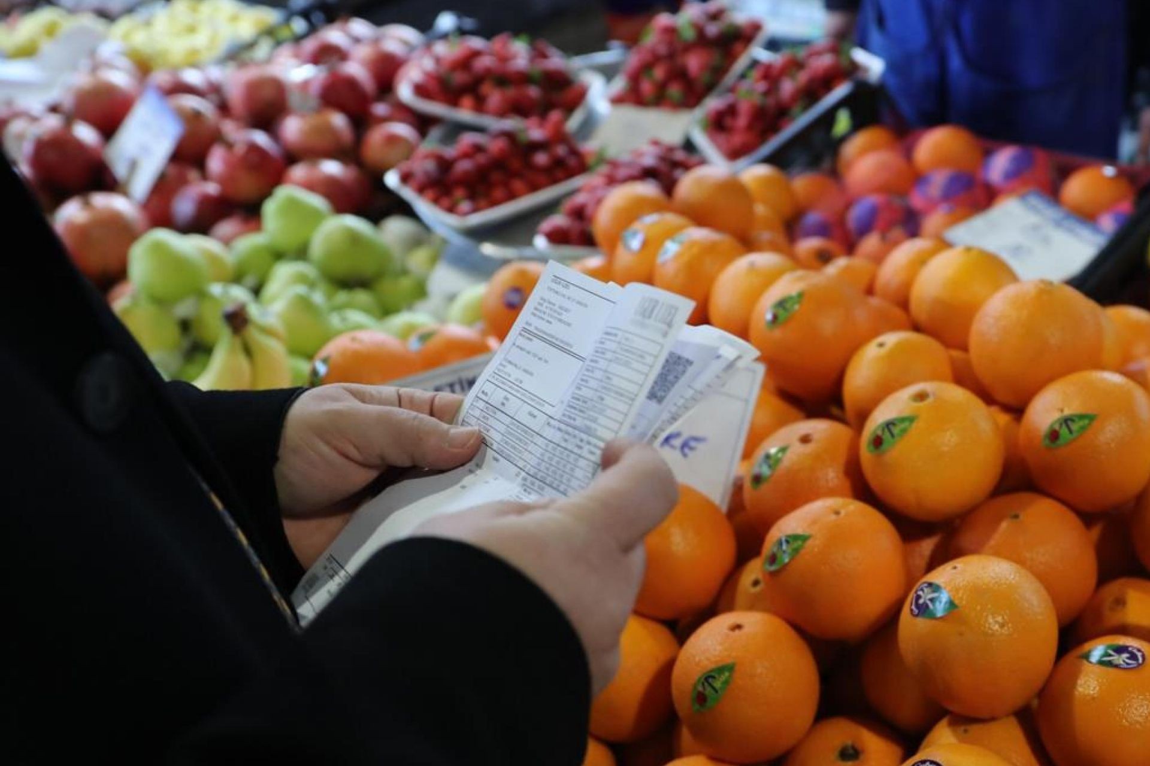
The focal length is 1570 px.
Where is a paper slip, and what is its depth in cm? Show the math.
Location: (537, 410)
Endpoints: (296, 603), (686, 300)
Size in the image = sqrt((686 - 296)^2 + (603 - 300)^2) = 494 px
True size ≈ 24.4 cm
Distance from the camera = focal length * true size / size in the image = 1570 * 24.4 / 494 = 77.5 cm
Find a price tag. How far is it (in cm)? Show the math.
Location: (1033, 237)
Endpoints: (948, 228), (1101, 248)
Size in the image = sqrt((1101 - 948)^2 + (248 - 228)^2) = 154 px
True size ≈ 11.9 cm
Distance from the camera = focal length * true size / size in the image = 1570 * 11.9 / 154 = 121.3 cm
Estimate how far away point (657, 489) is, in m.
0.75
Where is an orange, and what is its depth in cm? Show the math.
Location: (978, 635)
Endpoints: (946, 564), (1014, 710)
Size in the image = sqrt((1014 - 946)^2 + (710 - 564)^2) = 161 px
True size ≈ 8.4 cm
Distance from the camera = focal length * true size / size in the image = 1570 * 8.4 / 161 = 81.9 cm
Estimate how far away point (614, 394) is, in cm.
76.0
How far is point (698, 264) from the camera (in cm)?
103.4
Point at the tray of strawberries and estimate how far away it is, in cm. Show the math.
Location: (497, 82)
Endpoints: (396, 79), (605, 86)
Size in the image = sqrt((605 - 396)^2 + (86 - 79)^2) = 209 px
True size ≈ 22.9 cm
Distance from the camera = focal length * true size / size in the image = 1570 * 22.9 / 209 = 172.0 cm
